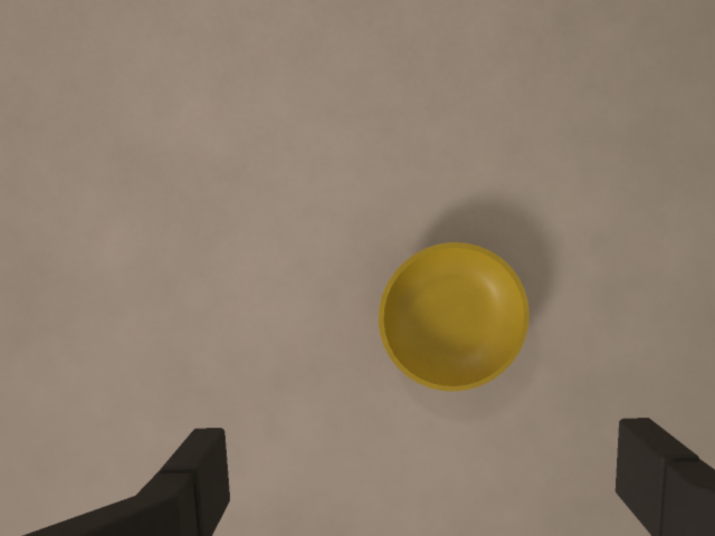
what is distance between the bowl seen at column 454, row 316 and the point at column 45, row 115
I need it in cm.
25.8
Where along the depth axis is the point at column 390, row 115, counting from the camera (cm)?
24.3
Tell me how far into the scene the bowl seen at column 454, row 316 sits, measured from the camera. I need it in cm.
24.9
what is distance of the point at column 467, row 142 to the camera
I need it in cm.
24.3
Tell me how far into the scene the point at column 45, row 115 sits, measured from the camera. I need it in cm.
25.0
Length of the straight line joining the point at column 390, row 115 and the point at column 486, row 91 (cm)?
5.6
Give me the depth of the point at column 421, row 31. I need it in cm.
23.8
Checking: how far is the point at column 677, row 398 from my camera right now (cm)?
25.3
